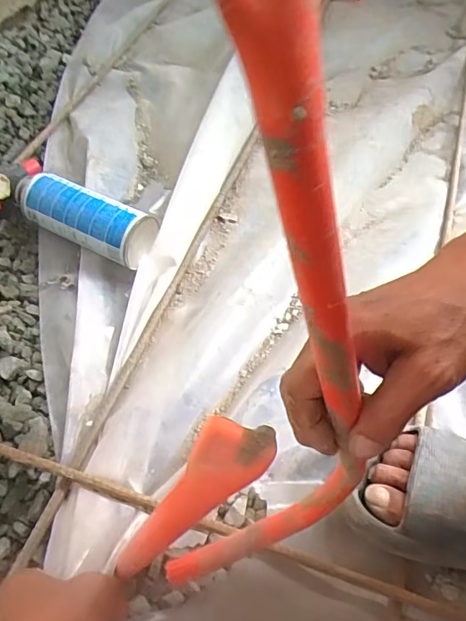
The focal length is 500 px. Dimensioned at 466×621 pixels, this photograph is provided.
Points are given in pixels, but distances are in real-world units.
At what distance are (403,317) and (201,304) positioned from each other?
13.26 inches

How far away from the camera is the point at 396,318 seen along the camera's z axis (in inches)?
10.70

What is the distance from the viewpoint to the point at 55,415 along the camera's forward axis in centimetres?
51.1

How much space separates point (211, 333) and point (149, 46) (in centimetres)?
63.7

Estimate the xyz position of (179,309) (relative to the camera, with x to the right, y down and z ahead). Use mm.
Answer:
(-64, -1, 588)

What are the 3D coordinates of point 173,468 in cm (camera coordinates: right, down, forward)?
(-5.7, 15.2, 47.9)

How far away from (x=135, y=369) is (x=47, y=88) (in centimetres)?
54.5

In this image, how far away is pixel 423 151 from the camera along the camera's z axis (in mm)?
803

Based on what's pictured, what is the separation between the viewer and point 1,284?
0.60 meters

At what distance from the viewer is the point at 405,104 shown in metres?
0.82

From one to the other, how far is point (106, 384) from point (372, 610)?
327mm

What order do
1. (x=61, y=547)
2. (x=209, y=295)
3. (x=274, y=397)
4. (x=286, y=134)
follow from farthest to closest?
(x=209, y=295), (x=274, y=397), (x=61, y=547), (x=286, y=134)

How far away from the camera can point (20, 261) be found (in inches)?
24.70

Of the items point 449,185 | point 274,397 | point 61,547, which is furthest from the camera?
point 449,185

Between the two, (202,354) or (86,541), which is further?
(202,354)

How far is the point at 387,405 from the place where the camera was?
0.889 ft

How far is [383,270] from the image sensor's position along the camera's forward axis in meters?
0.62

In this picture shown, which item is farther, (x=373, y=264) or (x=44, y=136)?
(x=44, y=136)

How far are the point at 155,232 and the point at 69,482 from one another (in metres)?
0.29

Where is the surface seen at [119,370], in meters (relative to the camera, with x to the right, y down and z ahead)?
(-0.122, 0.065, 0.536)

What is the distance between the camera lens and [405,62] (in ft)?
3.12

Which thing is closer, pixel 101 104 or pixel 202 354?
pixel 202 354

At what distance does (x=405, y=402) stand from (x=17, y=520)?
0.40m
